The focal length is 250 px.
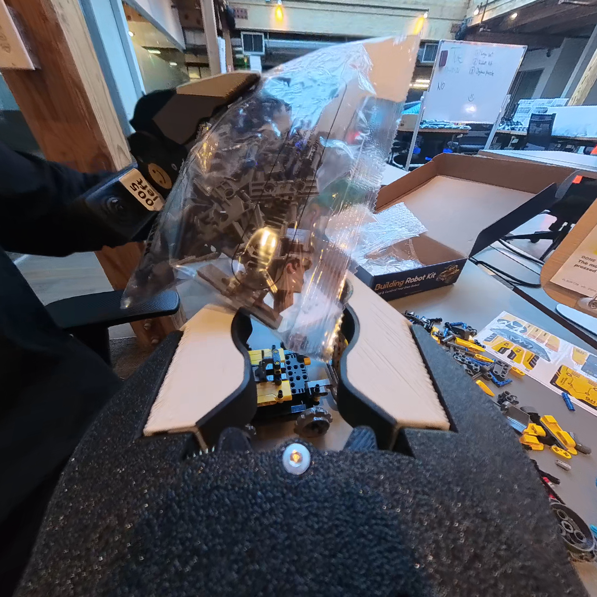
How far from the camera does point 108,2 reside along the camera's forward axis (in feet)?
11.652

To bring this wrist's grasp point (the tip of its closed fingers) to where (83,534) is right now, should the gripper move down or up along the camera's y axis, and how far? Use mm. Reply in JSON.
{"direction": "down", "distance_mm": 56}

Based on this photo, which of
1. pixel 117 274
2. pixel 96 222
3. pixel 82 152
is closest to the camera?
pixel 96 222

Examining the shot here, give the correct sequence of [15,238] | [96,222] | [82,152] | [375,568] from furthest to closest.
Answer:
[82,152], [15,238], [96,222], [375,568]

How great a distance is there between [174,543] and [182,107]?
0.238 meters

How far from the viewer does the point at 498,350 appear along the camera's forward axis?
37.6 cm

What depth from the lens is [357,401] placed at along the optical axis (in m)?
0.069

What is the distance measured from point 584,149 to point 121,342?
551.0 cm

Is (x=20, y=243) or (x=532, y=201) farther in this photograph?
(x=532, y=201)

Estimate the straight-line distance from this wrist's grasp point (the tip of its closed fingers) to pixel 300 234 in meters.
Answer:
0.053

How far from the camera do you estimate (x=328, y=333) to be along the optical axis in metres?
0.100

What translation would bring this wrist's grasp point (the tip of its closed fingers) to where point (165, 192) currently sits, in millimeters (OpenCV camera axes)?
(-137, -96, 107)

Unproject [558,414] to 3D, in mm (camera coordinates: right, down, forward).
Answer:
(309, 138, 298)

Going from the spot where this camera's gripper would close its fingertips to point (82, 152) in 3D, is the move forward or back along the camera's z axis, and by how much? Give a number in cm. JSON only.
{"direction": "forward", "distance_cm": 60.5}

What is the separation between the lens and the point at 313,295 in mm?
99

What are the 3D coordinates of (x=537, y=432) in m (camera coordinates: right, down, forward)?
(0.261, 0.146, 0.273)

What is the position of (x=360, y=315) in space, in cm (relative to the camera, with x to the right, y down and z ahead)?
(2.5, 0.7, 10.0)

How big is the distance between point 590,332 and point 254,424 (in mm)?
554

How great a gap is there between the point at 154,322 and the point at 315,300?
121.9 cm

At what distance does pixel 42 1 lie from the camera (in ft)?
1.904

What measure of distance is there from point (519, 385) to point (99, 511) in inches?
17.25

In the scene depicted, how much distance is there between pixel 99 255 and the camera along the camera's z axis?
0.937 meters

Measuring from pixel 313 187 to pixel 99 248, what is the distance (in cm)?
43.1

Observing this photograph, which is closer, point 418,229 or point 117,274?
point 418,229

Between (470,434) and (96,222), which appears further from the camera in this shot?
(96,222)

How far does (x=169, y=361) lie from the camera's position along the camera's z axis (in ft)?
0.257

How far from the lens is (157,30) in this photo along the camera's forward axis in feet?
15.989
